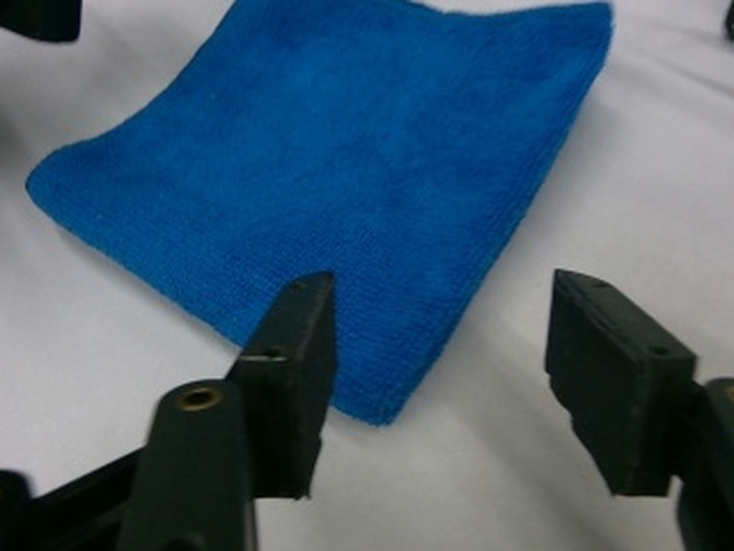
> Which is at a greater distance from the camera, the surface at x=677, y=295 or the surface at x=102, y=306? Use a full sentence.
Ranking the surface at x=677, y=295 and the surface at x=102, y=306 by depth, the farther comes out as the surface at x=102, y=306.
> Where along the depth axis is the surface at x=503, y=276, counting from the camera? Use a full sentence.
The estimated depth of the surface at x=503, y=276 from the camera is 148 millimeters.
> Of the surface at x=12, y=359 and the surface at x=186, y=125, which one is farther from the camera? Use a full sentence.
Comparing the surface at x=12, y=359 and the surface at x=186, y=125, the more distant object is the surface at x=186, y=125.
